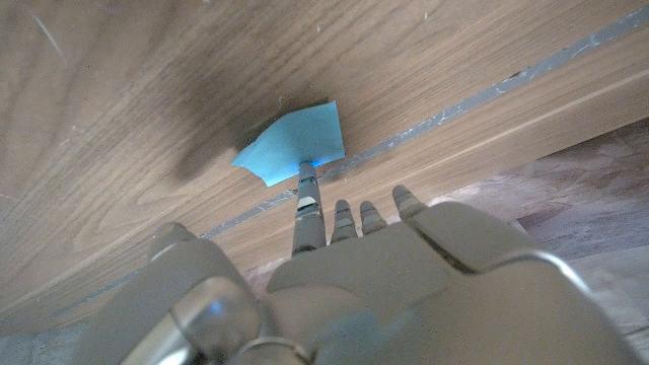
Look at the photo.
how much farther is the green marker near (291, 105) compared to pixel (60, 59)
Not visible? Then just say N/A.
N/A
Do you have the blue sticky note in sight?
Yes.
